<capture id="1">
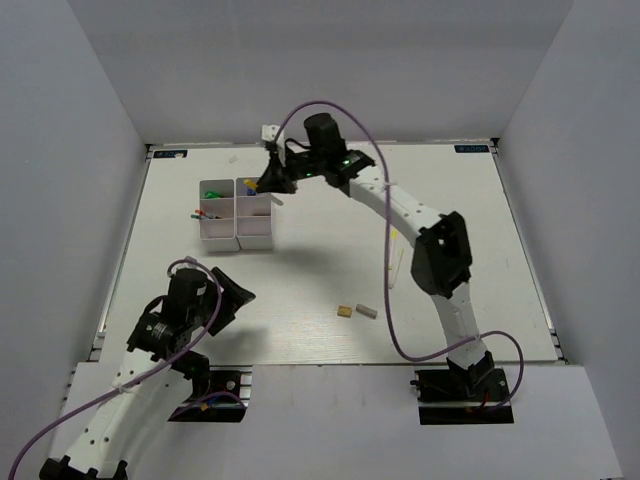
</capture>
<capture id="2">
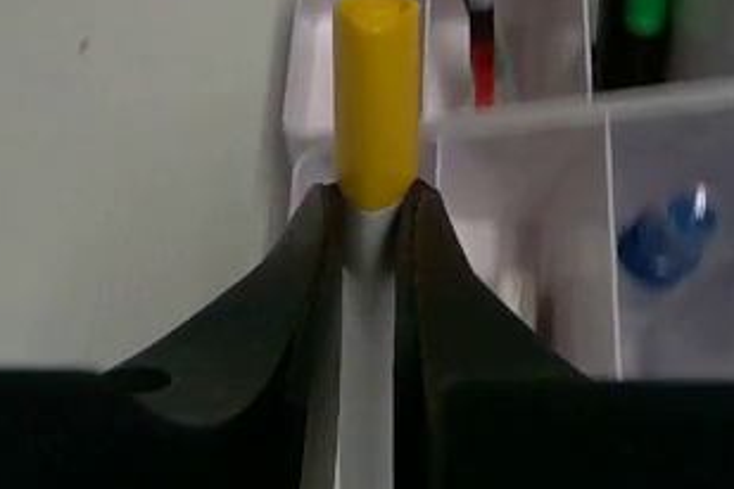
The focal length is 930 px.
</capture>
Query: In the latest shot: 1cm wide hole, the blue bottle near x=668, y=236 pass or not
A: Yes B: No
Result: B
